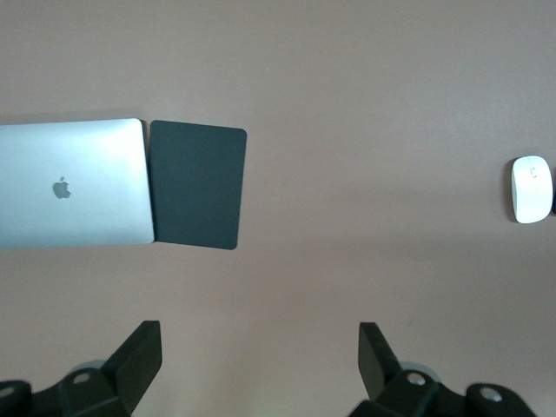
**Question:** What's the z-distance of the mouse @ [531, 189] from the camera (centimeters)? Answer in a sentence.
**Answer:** The distance from the camera to the mouse @ [531, 189] comes out to 54.1cm.

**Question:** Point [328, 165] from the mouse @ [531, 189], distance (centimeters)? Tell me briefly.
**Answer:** Going straight from point [328, 165] to the mouse @ [531, 189] covers 32.9cm.

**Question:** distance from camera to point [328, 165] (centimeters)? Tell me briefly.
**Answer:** Point [328, 165] appears at a camera distance of 56.7cm.

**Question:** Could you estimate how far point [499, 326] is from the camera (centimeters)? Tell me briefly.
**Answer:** The range from the camera to point [499, 326] is 60.6cm.

